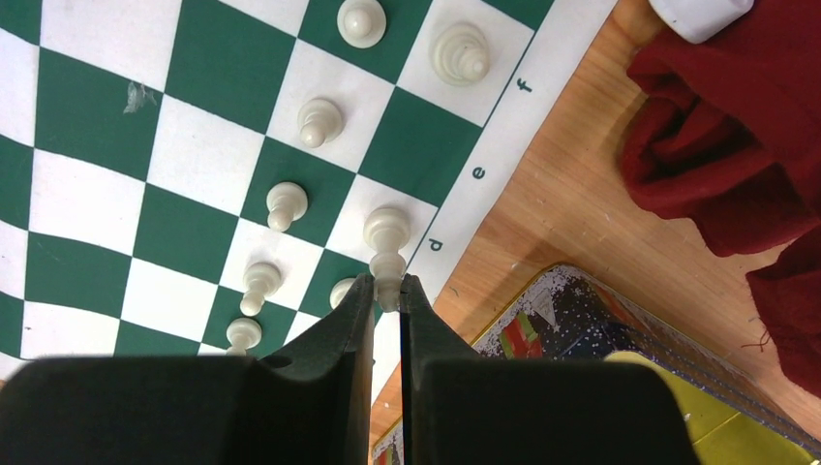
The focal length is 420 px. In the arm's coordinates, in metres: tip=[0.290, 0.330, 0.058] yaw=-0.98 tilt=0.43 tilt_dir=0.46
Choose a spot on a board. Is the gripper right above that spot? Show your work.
Board: at (87, 107)
Going straight down, the gripper lands at: (388, 255)
Gap right in the image: about -0.105 m
Gap up in the image: about 0.059 m
Image right, in the arm's axes = (cos(yaw), sin(yaw)) = (cos(-0.98), sin(-0.98)) = (0.557, -0.830)
Image up, in the arm's axes = (-sin(yaw), cos(yaw)) = (0.830, 0.557)
Move = gap right * image right + gap up * image up = -0.105 * (0.557, -0.830) + 0.059 * (0.830, 0.557) = (-0.010, 0.120) m
New position = tip + move = (0.290, 0.330) + (-0.010, 0.120) = (0.280, 0.450) m
Distance to move = sqrt((-0.010)^2 + 0.120^2) = 0.120 m
Lined up (within 0.02 m)? 0.120 >= 0.02, so no
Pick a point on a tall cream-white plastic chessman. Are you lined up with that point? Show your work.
Tall cream-white plastic chessman: at (386, 232)
Going straight down, the gripper lands at: (388, 255)
Gap right in the image: about 0.000 m
Gap up in the image: about 0.007 m
Image right, in the arm's axes = (cos(yaw), sin(yaw)) = (cos(-0.98), sin(-0.98)) = (0.557, -0.830)
Image up, in the arm's axes = (-sin(yaw), cos(yaw)) = (0.830, 0.557)
Move = gap right * image right + gap up * image up = 0.000 * (0.557, -0.830) + 0.007 * (0.830, 0.557) = (0.006, 0.004) m
New position = tip + move = (0.290, 0.330) + (0.006, 0.004) = (0.296, 0.334) m
Distance to move = sqrt(0.006^2 + 0.004^2) = 0.007 m
Lined up (within 0.02 m)? 0.007 < 0.02, so yes
